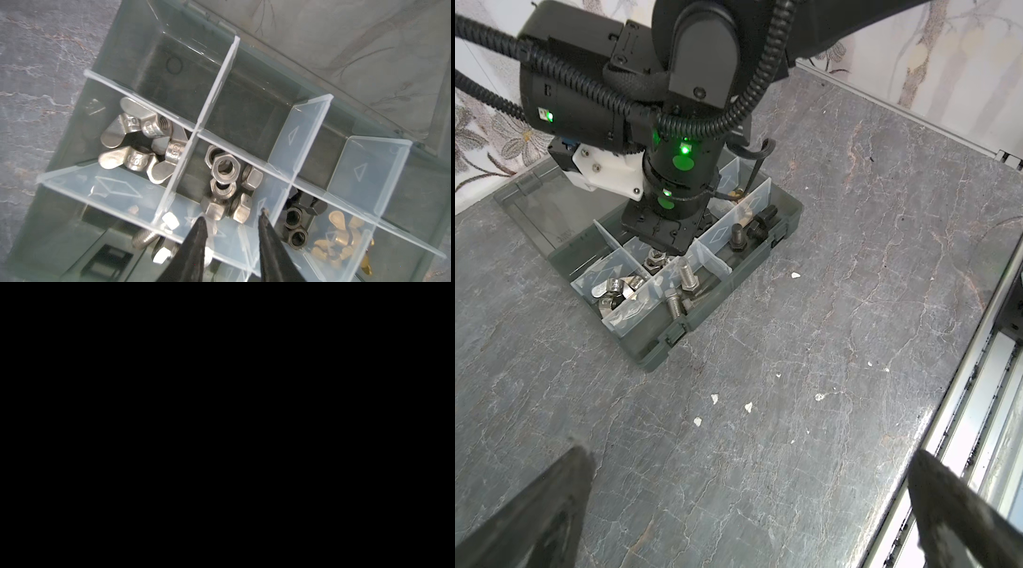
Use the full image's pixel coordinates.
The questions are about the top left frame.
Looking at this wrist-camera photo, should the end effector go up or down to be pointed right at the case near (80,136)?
Up
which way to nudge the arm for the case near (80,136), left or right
Left
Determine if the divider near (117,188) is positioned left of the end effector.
Yes
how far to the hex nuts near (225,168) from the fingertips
5.9 centimetres
